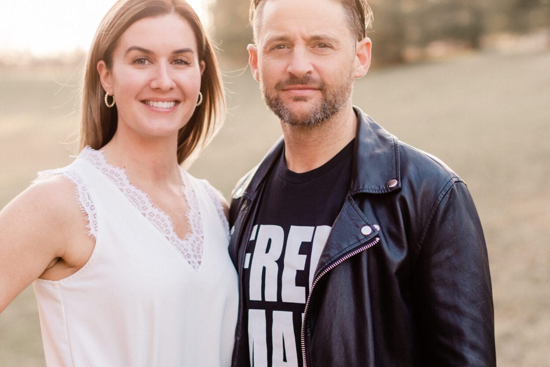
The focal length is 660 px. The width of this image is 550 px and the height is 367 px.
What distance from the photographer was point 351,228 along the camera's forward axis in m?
2.41

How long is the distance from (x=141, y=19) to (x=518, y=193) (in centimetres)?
1017

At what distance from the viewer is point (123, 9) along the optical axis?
2.67 metres

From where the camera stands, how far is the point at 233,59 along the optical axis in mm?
40659

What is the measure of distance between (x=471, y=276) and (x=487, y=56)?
30644 millimetres

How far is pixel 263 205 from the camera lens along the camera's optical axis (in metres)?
2.87

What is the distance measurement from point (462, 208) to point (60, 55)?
65111mm

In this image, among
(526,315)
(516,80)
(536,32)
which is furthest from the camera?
(536,32)

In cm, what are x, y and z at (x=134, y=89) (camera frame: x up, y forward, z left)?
(38, 266, 57)

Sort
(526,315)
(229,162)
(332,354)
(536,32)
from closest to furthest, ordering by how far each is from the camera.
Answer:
(332,354), (526,315), (229,162), (536,32)

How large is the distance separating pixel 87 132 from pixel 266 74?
0.84 meters

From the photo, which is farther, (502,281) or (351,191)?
(502,281)

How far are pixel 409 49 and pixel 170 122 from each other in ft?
115

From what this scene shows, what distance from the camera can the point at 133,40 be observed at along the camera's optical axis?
266cm

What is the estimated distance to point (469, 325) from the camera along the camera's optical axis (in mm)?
2282

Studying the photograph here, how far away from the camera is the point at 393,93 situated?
25.3 m

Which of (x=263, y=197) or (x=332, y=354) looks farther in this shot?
(x=263, y=197)

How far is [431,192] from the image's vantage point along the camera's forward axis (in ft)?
7.76

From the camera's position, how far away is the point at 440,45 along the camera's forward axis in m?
40.8

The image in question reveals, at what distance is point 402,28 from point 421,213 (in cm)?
3212

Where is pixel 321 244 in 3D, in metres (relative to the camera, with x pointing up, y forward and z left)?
(-0.24, 2.54, -0.18)

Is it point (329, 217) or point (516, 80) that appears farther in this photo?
point (516, 80)

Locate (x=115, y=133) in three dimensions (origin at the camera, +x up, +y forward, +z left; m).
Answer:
(0.22, 2.89, 0.71)
